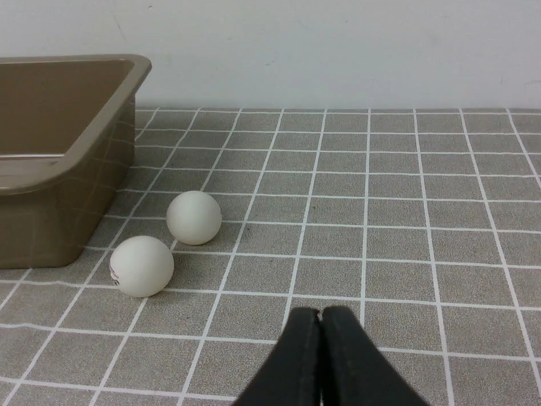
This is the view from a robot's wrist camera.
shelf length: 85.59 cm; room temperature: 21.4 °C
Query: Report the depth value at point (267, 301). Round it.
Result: 0.35 m
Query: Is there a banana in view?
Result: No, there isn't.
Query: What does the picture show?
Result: Two round, pale objects sit beside a brown container on a grey surface with a grid, with a dark gripper at the bottom edge.
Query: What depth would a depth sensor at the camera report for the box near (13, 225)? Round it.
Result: 0.35 m
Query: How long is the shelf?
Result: The shelf is 85.59 cm long.
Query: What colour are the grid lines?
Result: White
